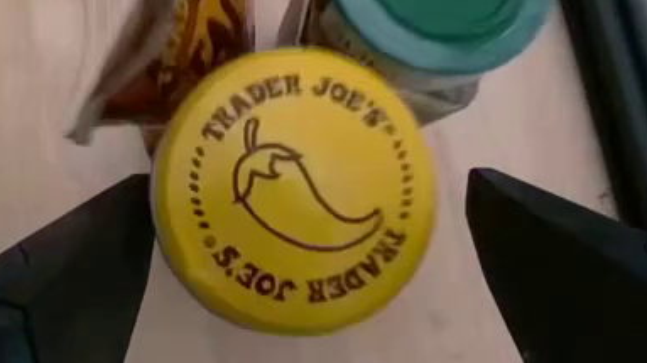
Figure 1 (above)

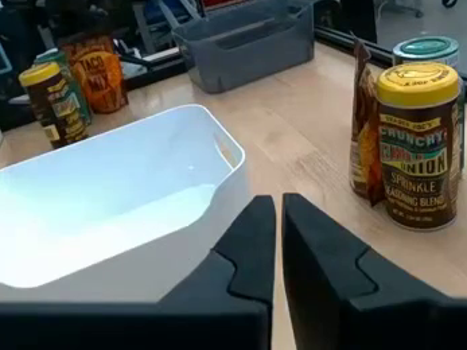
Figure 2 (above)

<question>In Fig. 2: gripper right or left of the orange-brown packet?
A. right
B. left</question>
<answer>B</answer>
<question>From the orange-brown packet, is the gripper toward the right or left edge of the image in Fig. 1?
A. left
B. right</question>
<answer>B</answer>
